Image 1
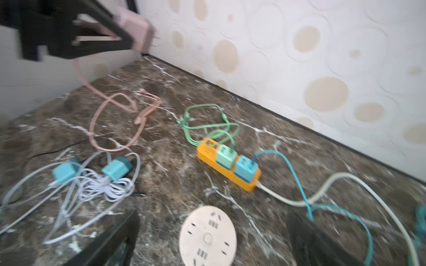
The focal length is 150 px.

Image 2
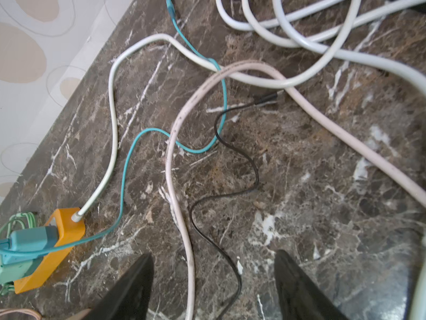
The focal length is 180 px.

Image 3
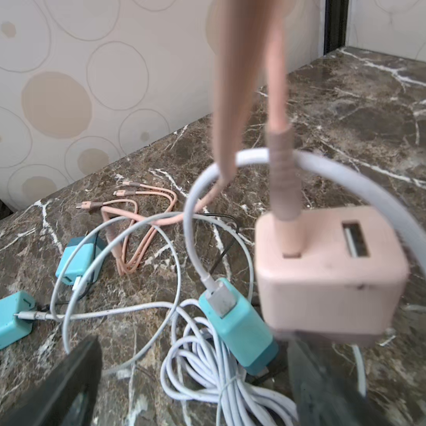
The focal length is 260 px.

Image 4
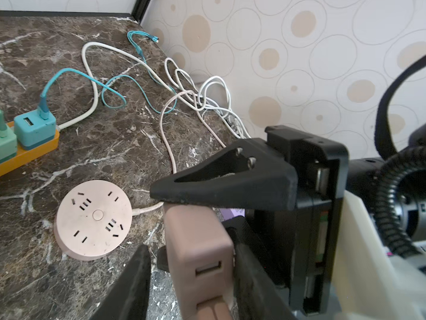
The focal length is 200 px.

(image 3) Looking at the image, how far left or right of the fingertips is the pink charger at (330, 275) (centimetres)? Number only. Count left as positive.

-3.8

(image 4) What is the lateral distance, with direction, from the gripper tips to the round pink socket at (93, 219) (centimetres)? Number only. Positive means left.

13.5

